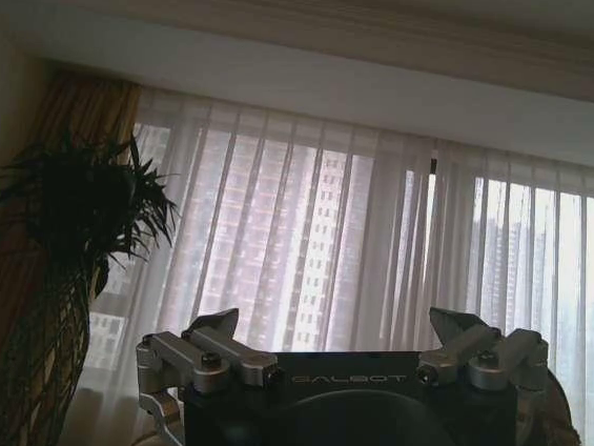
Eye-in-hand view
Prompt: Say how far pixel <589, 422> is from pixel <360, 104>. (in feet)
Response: Roughly 7.5 feet.

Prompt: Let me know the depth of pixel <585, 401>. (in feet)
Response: Roughly 7.8 feet.

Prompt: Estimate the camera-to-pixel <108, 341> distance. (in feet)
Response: Roughly 7.9 feet.

